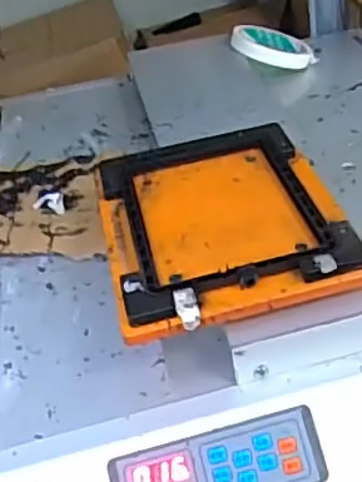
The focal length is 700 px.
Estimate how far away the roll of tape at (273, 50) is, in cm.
79.3
